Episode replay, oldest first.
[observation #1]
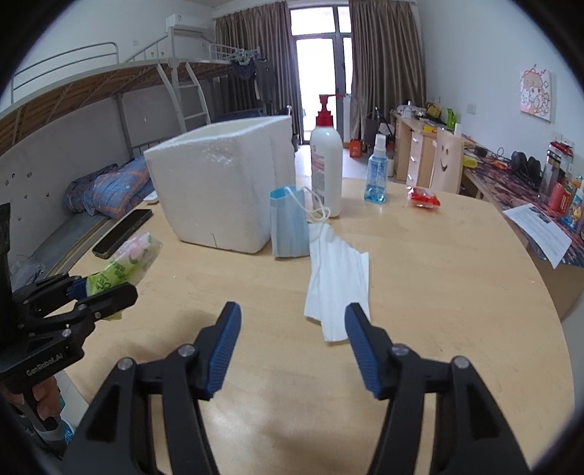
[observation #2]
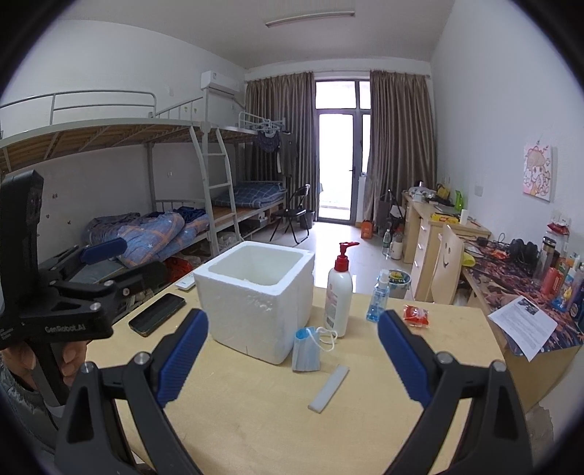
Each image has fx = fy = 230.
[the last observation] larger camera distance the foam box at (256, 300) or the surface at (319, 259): The surface at (319, 259).
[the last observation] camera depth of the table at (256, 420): 260 mm.
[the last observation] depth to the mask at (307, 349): 332 mm.
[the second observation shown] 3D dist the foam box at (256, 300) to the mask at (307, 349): 114 mm.
